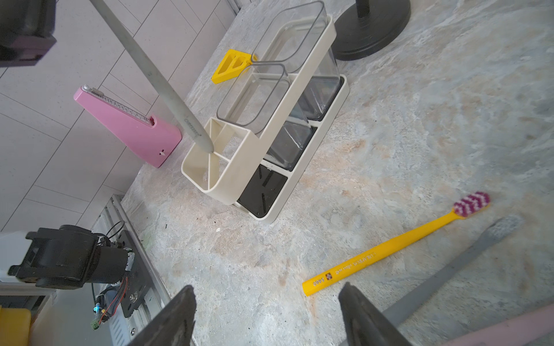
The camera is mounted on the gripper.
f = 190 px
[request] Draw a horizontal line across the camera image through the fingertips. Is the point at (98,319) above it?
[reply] No.
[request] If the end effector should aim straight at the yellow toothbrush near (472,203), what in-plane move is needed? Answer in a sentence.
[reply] Move 16.6cm right and 0.3cm up to align with the yellow toothbrush near (472,203).
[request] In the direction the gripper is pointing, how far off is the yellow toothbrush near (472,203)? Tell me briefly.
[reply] About 7.5cm, forward only.
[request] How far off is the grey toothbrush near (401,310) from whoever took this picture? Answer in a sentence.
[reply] The camera is 17.0cm from the grey toothbrush near (401,310).
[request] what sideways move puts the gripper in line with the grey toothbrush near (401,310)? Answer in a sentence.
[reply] That's 11.6cm right.
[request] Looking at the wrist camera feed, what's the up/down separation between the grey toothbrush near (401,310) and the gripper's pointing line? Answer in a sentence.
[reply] Moving 8.1cm down aligns it.
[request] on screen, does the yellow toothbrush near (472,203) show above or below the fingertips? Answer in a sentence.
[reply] The yellow toothbrush near (472,203) appears above the fingertips in the picture.
